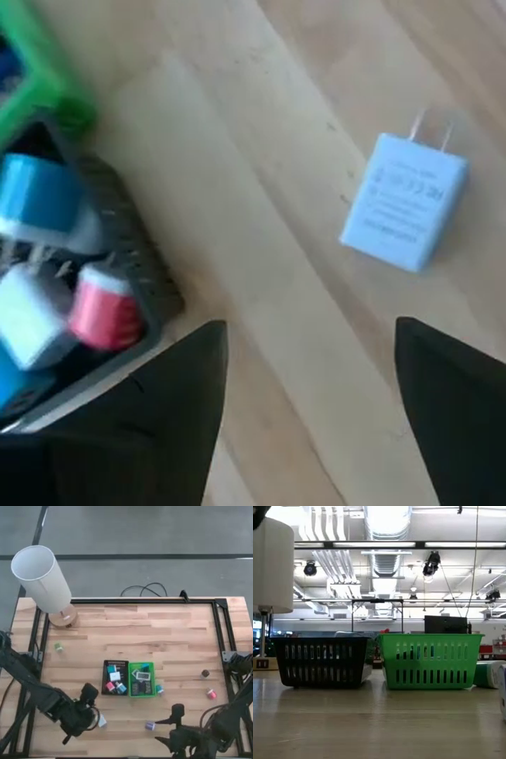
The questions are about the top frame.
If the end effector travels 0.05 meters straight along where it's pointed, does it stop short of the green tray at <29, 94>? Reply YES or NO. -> YES.
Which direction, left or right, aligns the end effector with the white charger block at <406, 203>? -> Right.
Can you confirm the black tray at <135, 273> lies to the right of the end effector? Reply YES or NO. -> NO.
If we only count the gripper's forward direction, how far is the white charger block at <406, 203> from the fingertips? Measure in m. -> 0.074 meters.
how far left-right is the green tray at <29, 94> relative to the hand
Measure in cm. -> Left by 11.3 centimeters.
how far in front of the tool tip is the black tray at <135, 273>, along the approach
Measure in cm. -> 7.4 centimeters.
